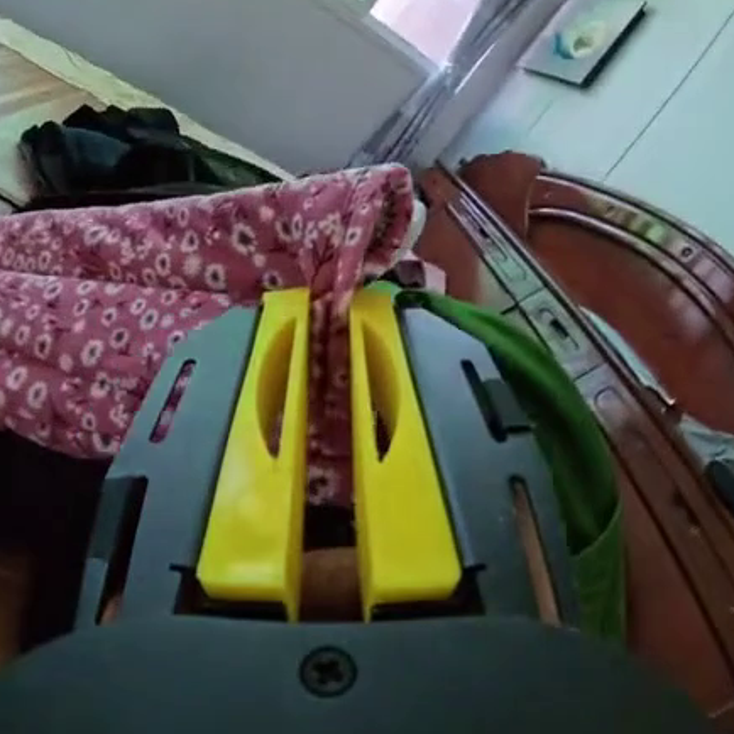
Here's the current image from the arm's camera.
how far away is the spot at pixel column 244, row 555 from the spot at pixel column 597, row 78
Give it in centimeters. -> roughly 212.6 cm
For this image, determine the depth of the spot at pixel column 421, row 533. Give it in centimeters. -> Roughly 7.0 cm.
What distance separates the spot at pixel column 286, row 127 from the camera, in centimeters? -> Roughly 220.2 cm from the viewpoint.
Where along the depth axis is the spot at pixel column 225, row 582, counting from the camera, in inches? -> The spot at pixel column 225, row 582 sits about 2.5 in away.
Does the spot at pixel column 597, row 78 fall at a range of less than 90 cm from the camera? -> nope
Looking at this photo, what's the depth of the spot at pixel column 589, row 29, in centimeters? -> The depth is 162.5 cm.
